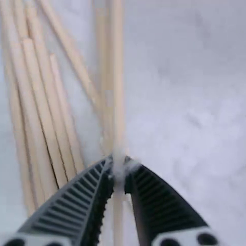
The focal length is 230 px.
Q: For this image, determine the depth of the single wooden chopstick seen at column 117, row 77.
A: 129 mm
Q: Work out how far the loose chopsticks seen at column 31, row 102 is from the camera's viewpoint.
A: 133 mm
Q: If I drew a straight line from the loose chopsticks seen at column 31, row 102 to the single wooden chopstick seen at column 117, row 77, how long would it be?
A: 50 mm
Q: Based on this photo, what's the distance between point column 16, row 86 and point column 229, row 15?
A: 121 mm
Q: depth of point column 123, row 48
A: 124 mm
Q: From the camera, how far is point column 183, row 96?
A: 130 mm
